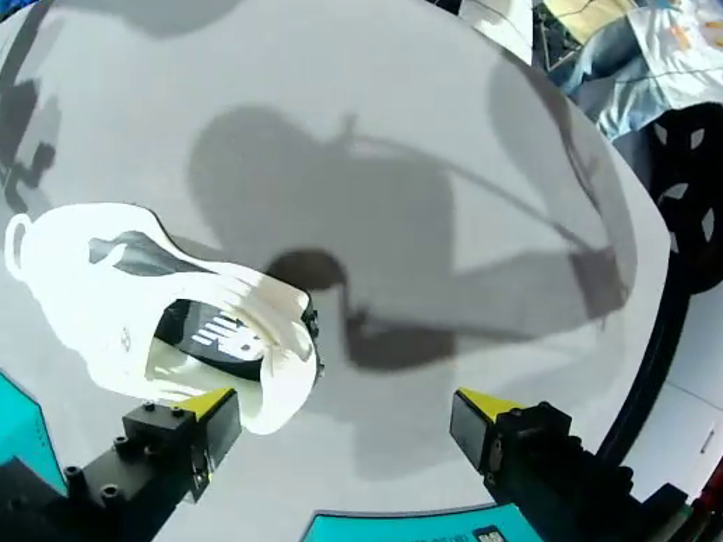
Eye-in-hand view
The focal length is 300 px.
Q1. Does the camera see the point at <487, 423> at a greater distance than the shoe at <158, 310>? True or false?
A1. False.

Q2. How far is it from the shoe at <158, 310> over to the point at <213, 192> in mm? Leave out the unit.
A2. 124

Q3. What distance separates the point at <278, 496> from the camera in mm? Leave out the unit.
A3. 262

